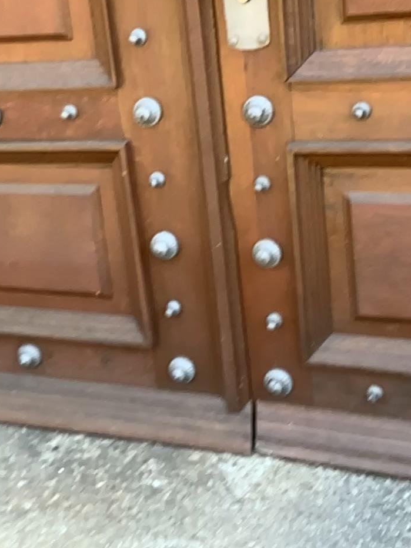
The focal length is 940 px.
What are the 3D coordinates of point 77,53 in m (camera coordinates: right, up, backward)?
(-0.26, 0.45, -1.90)

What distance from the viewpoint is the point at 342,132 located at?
177 cm

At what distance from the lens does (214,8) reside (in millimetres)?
1745

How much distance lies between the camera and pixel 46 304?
2171 millimetres

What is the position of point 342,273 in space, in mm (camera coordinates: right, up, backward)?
(271, 2, -1911)

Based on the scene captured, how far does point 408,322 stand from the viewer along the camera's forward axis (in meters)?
1.90

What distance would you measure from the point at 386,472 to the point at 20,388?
33.6 inches

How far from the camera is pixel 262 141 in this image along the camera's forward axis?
71.6 inches

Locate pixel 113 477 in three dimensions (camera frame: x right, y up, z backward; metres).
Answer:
(-0.20, -0.42, -2.04)

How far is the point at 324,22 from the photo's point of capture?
171 cm

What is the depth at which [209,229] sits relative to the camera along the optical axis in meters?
1.92

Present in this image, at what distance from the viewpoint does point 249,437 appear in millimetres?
2067

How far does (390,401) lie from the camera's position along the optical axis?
6.46 feet
